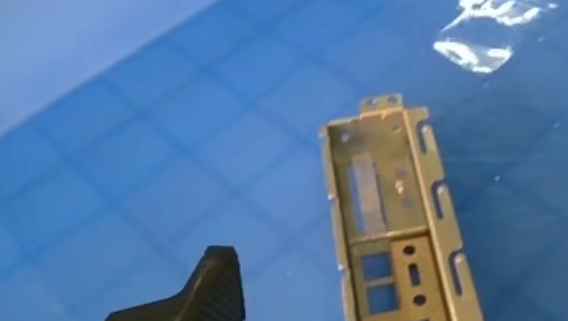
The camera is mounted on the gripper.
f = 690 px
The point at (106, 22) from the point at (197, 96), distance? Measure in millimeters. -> Estimated: 58 millimeters.
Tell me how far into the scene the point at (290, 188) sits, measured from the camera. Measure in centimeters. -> Looks like 26.5 centimeters.
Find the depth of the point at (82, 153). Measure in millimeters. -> It's roughly 305 millimeters from the lens.
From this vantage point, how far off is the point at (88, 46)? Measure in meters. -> About 0.333 meters.
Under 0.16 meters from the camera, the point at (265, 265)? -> No.
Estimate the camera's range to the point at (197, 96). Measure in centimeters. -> 31.2 centimeters.
